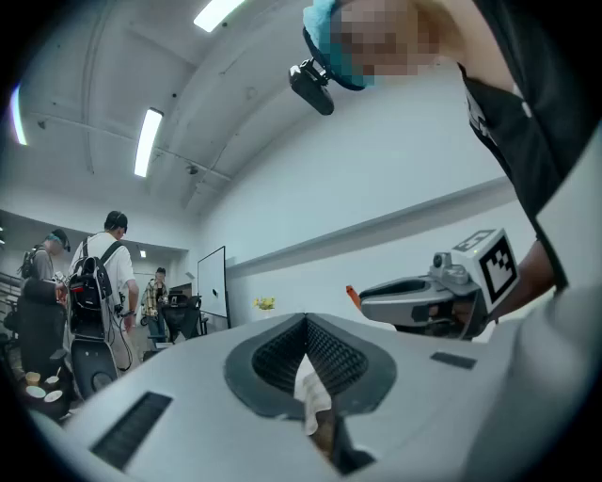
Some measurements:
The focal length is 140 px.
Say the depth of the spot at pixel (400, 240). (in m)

0.908 meters

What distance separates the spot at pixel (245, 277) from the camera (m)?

1.841 meters

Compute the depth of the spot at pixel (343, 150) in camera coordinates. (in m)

1.121 meters

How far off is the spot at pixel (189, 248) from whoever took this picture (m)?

2.786 meters

